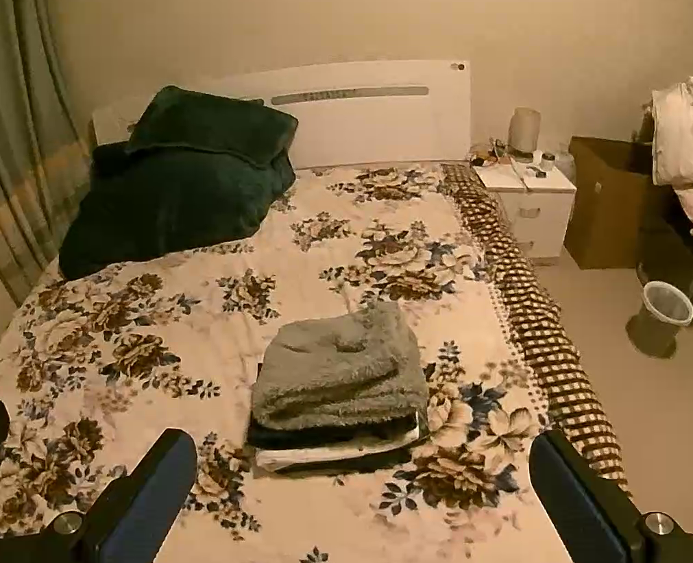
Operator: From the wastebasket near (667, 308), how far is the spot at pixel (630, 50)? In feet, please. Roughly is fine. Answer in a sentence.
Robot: The spot at pixel (630, 50) lies at a distance from the wastebasket near (667, 308) of about 5 feet.
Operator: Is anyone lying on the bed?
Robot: No, nobody is lying on the bed.
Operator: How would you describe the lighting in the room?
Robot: The lighting is dim with a warm, yellowish tint.
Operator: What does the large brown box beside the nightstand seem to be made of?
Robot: It seems to be made of cardboard.
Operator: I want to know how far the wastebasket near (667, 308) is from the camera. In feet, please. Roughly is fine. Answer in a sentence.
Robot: The wastebasket near (667, 308) sits 5 feet from the camera.
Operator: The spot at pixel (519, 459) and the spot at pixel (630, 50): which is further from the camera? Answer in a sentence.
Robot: Between the spot at pixel (519, 459) and the spot at pixel (630, 50), the more distant from the lens is the spot at pixel (630, 50).
